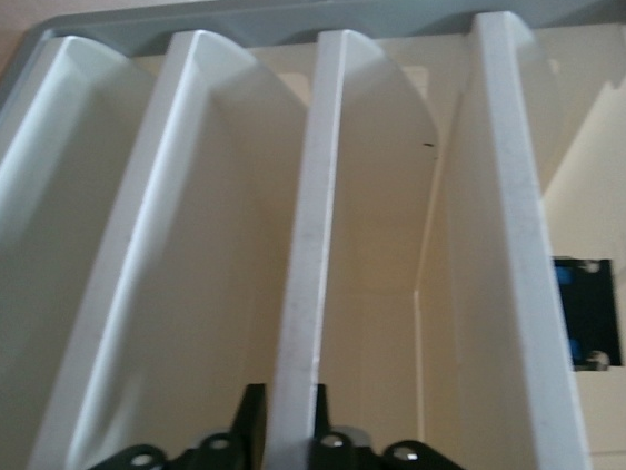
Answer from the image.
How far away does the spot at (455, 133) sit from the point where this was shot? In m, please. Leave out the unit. 0.215
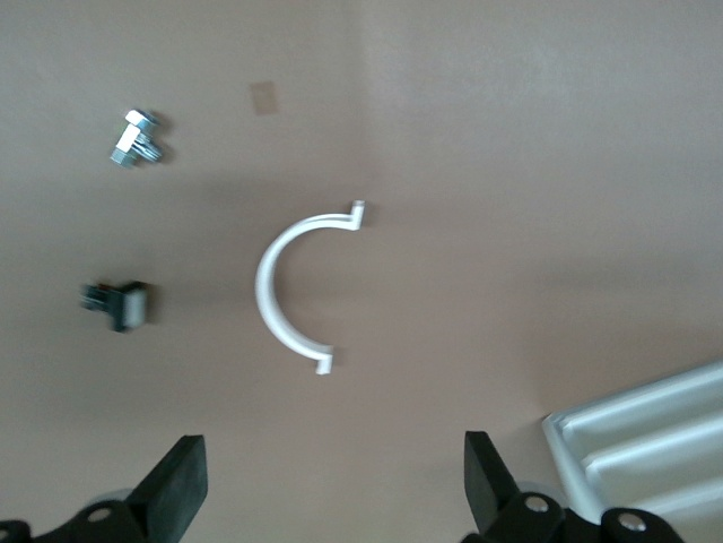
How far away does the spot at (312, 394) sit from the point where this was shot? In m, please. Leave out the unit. 0.531
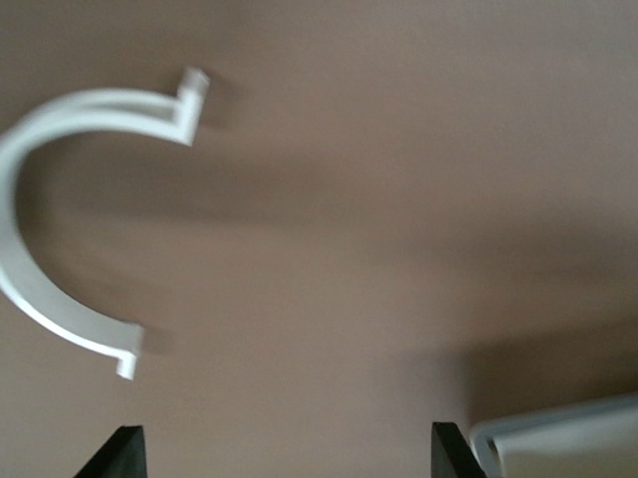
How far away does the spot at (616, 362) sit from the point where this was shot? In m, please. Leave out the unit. 0.370
